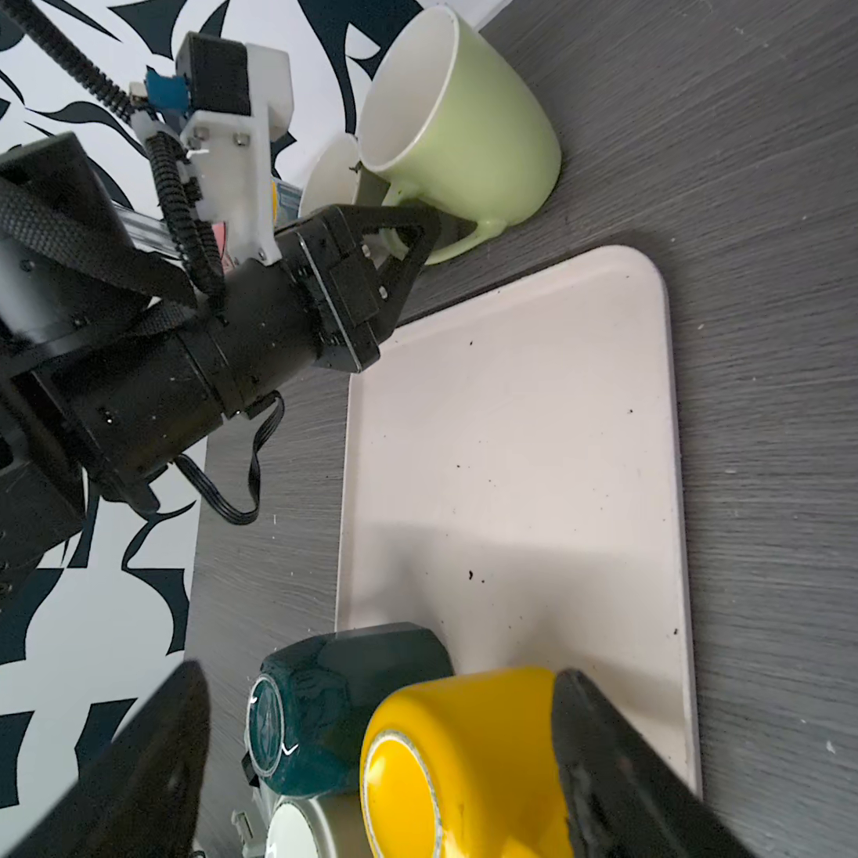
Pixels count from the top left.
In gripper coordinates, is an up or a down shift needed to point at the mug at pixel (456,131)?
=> up
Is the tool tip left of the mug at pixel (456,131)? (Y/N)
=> Y
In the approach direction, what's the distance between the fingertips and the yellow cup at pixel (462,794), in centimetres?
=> 5.4 cm
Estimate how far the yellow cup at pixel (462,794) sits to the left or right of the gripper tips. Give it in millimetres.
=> 29 mm to the right
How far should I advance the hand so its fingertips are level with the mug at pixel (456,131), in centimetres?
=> 23.4 cm
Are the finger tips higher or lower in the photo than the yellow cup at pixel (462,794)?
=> higher
